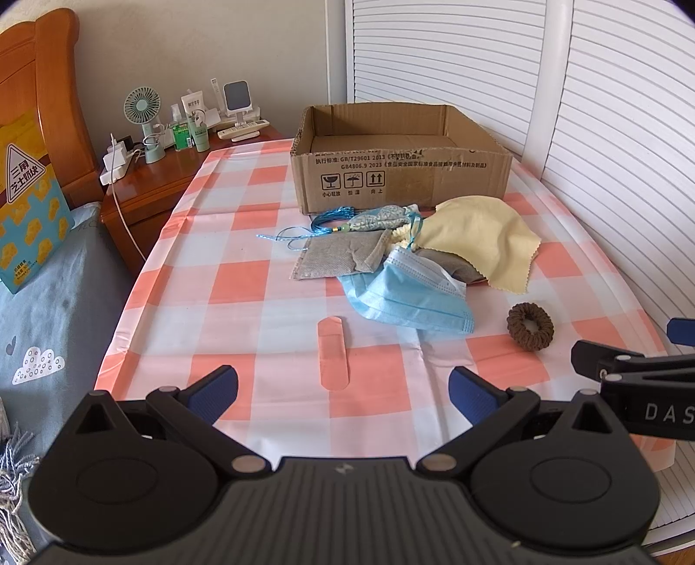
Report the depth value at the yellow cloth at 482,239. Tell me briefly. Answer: Depth: 28.7cm.
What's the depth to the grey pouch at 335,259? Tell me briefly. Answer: Estimated at 29.0cm.
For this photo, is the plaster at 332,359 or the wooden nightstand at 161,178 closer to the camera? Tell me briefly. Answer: Going with the plaster.
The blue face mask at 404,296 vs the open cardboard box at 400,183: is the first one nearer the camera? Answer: yes
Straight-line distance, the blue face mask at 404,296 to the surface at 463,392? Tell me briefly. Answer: Around 11.6cm, point to point.
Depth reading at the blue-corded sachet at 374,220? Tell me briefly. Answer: Roughly 30.9cm.
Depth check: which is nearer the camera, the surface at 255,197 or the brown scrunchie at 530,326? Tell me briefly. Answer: That would be the brown scrunchie at 530,326.
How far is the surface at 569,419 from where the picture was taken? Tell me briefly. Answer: The surface at 569,419 sits about 6.6cm away.
